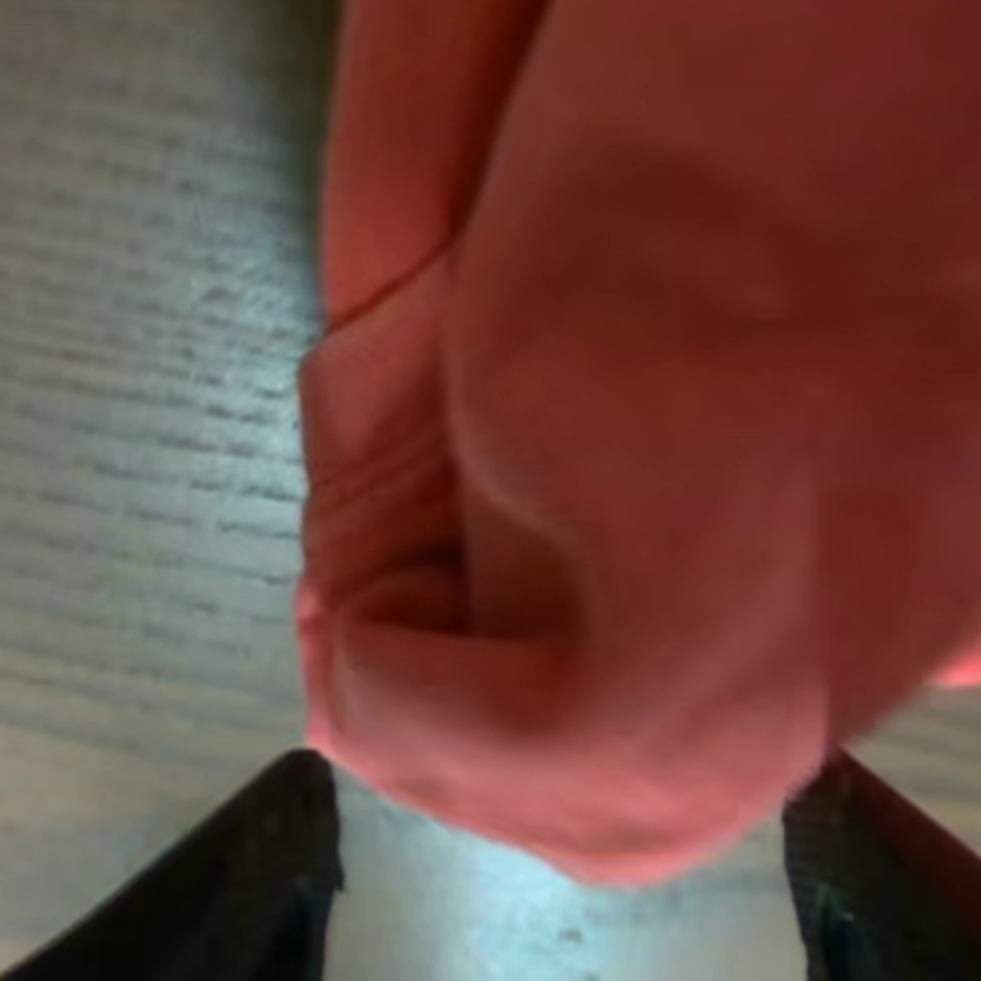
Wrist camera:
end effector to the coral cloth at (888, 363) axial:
0.7 cm
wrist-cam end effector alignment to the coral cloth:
right 3.0 cm, up 4.4 cm
